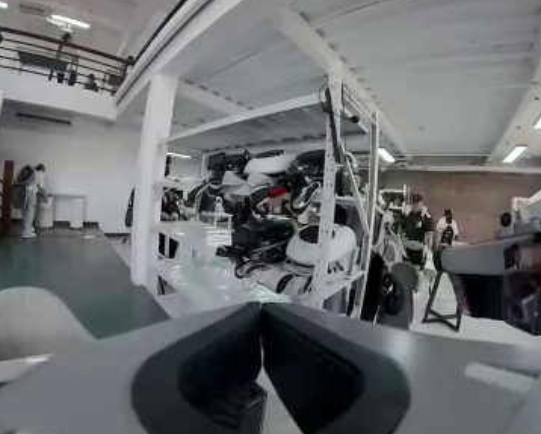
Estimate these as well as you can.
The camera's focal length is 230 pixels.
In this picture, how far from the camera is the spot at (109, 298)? 199 cm
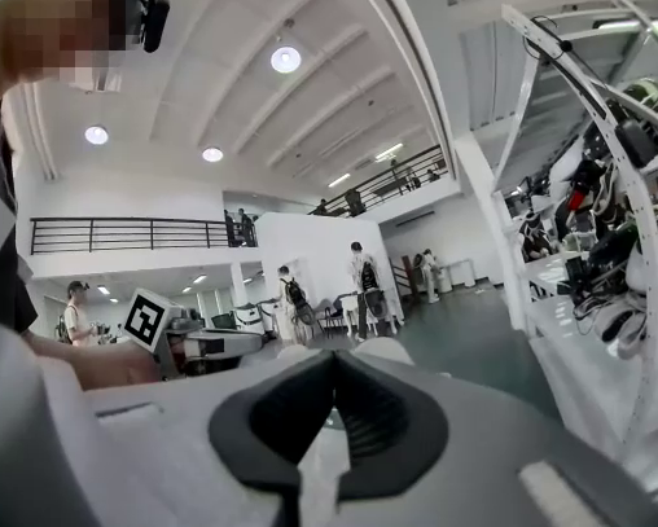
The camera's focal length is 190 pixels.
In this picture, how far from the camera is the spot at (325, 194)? 880 cm
